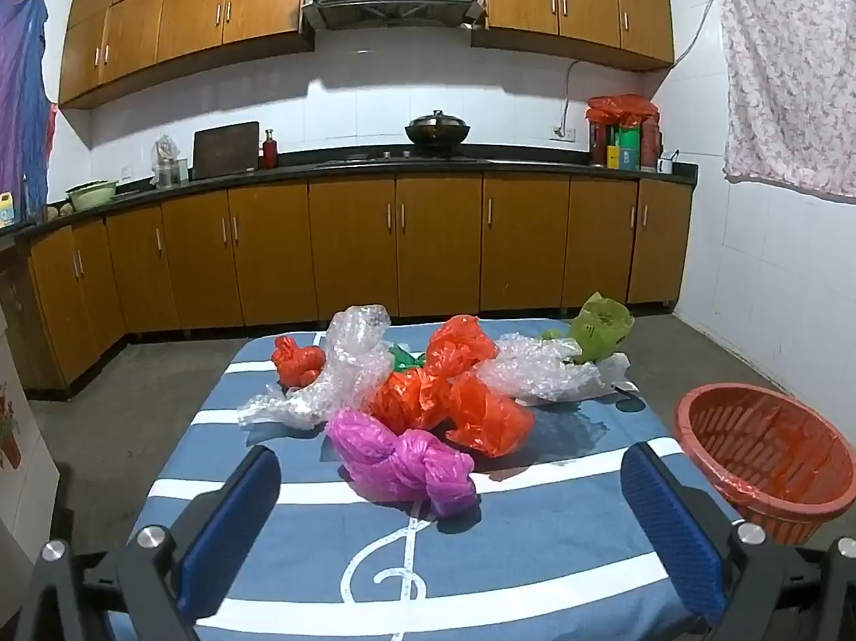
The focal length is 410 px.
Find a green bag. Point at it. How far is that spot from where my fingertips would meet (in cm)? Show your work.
Where the fingertips would meet: pixel (454, 444), depth ~ 13.1 cm
Green bag: pixel (602, 324), depth ~ 45.7 cm
Forward = object depth - fingertip depth = 45.7 - 13.1 = 32.6 cm
Right of the fingertips ~ 17.2 cm
Down from the fingertips ~ -5.0 cm
Distance = sqrt(forward**2 + right**2 + down**2) = sqrt(32.6**2 + 17.2**2 + (-5.0)**2) = 37.2 cm
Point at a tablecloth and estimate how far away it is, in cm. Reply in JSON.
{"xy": [296, 575], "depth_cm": 24.8}
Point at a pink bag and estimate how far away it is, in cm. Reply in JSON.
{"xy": [405, 468], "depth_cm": 30.7}
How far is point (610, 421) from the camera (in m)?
0.43
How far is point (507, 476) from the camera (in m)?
0.36
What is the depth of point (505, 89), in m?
2.01
